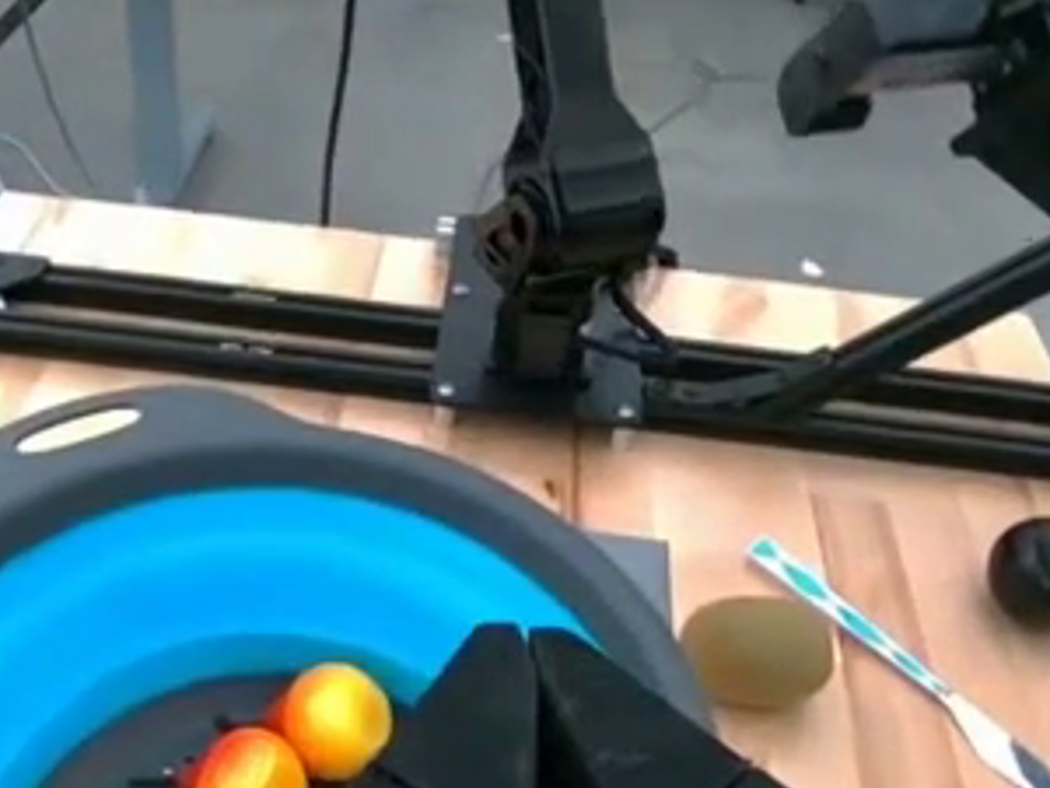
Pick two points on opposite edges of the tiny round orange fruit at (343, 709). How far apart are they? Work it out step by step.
True size: about 2.9 cm
Edges: (298, 755), (372, 681)
Apparent size = sqrt((372 - 298)^2 + (755 - 681)^2) = 105 px
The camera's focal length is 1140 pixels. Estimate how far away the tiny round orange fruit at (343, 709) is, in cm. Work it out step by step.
Depth = focal length * true size / apparent size = 1140 * 2.9 / 105 = 31.5 cm
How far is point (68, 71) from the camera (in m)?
2.797
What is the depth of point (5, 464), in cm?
28.5
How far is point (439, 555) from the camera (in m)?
0.305
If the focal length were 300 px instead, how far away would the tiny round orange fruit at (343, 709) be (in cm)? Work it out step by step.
Depth = focal length * true size / apparent size = 300 * 2.9 / 105 = 8.3 cm
